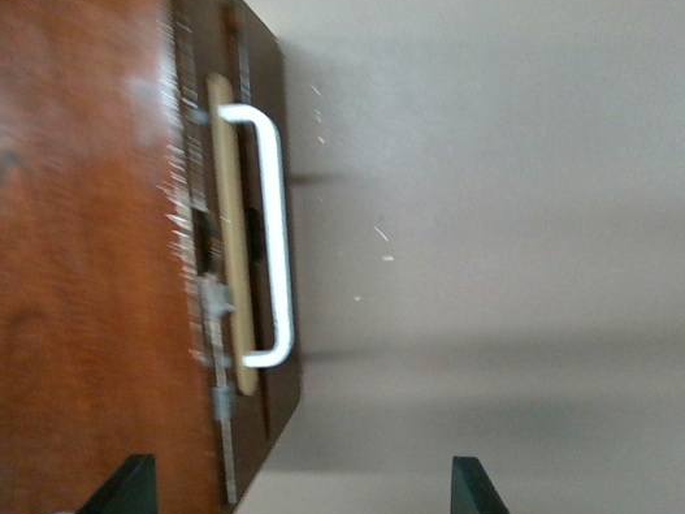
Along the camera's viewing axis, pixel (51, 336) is 28.9 cm out.
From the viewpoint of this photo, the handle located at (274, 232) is 31.3 cm away.
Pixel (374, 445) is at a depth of 48.8 cm.
